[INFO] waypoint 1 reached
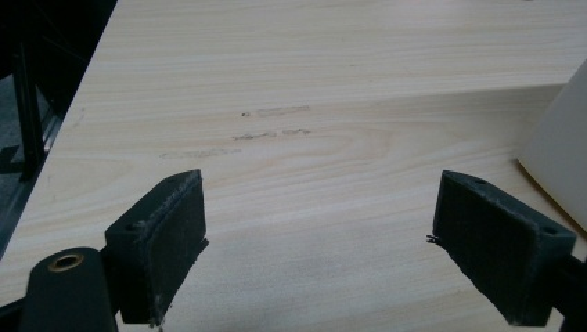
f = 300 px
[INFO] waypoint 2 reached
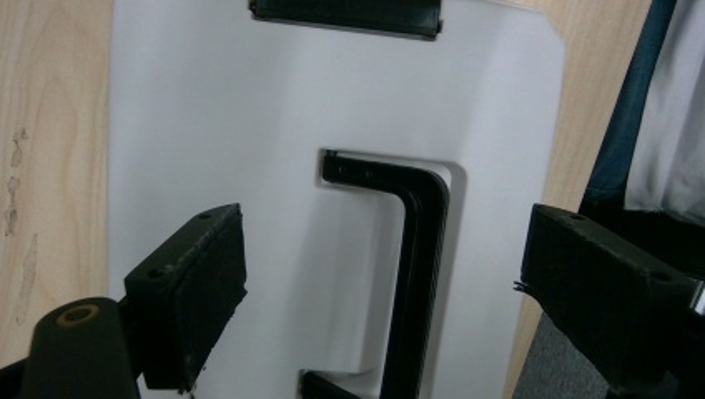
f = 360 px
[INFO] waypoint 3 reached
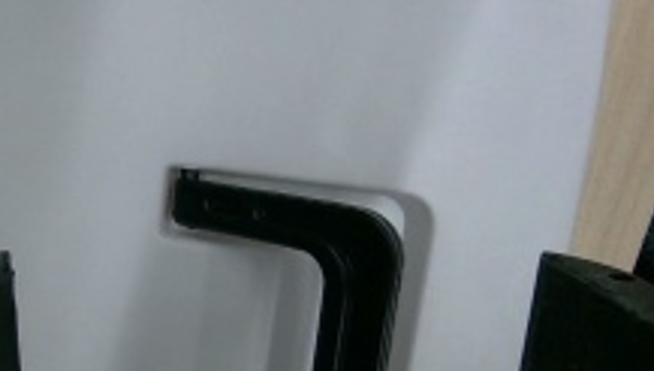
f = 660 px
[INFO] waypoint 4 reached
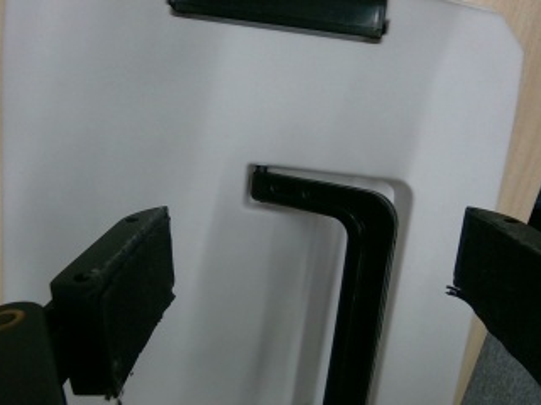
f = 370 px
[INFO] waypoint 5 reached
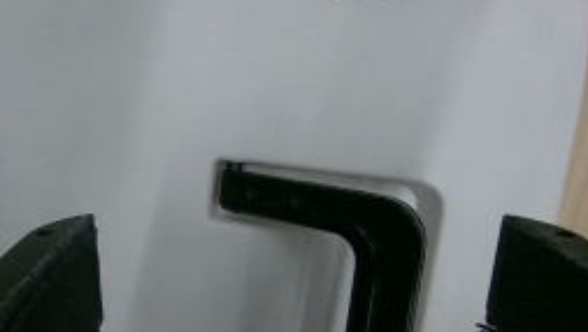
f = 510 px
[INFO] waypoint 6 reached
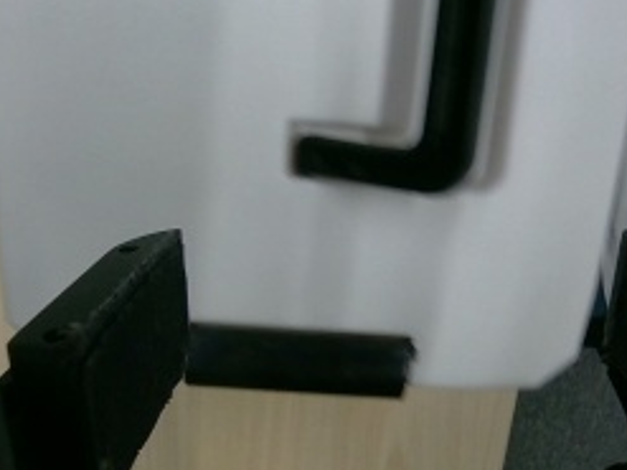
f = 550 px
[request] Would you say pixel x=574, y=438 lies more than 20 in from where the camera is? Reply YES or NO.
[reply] YES
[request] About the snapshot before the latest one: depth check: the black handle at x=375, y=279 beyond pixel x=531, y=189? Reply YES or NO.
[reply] NO
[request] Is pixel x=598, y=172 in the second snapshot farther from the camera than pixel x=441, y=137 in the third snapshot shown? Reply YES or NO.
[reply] YES
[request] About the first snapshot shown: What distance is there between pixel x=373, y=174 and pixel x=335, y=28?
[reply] 8.2 in
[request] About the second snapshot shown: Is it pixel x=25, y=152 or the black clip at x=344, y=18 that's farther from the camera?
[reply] Pixel x=25, y=152
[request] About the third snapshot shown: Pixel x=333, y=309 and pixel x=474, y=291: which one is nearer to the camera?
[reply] Pixel x=333, y=309
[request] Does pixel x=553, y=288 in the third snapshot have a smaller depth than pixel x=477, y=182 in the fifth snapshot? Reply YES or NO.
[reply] YES
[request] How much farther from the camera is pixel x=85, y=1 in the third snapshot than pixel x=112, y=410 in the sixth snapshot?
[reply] 2.6 in
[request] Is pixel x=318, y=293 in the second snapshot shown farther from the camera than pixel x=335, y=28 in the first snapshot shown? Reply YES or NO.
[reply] NO
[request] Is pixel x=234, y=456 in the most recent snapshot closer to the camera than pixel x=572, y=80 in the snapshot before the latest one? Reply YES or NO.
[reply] NO
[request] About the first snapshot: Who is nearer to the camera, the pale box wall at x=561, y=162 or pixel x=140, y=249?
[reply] Pixel x=140, y=249
